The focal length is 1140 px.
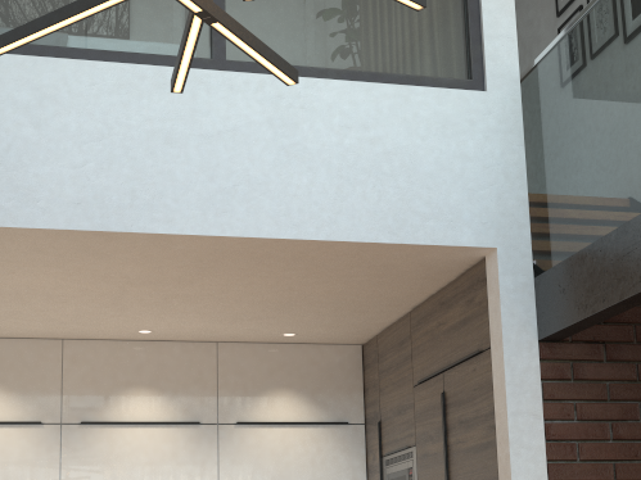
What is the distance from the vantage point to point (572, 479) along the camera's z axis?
15.0 feet

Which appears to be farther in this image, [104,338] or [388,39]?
[104,338]

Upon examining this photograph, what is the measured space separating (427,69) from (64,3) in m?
1.53

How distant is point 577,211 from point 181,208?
5.11ft

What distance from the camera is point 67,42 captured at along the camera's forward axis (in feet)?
15.2

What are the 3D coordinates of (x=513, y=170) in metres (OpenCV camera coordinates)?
(0.82, -0.30, 4.89)

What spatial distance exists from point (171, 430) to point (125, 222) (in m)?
2.19

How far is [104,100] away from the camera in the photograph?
4546 mm

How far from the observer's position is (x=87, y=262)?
15.8ft

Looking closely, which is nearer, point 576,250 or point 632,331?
point 576,250

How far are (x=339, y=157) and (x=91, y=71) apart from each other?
1.04 m

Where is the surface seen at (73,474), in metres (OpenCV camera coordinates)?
(-1.34, 1.27, 6.11)

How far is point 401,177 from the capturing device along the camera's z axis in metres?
4.75

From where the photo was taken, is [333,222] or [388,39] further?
[388,39]

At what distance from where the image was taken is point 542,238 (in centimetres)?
481

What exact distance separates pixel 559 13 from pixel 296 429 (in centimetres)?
320

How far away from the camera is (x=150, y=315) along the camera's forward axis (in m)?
5.80

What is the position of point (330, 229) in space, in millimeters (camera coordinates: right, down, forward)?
(42, -42, 4617)

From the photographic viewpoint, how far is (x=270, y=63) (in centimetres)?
205

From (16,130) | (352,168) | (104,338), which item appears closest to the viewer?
(16,130)

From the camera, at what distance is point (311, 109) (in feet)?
15.6

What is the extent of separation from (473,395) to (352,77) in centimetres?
147

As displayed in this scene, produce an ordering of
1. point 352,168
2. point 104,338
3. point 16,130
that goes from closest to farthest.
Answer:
point 16,130 < point 352,168 < point 104,338
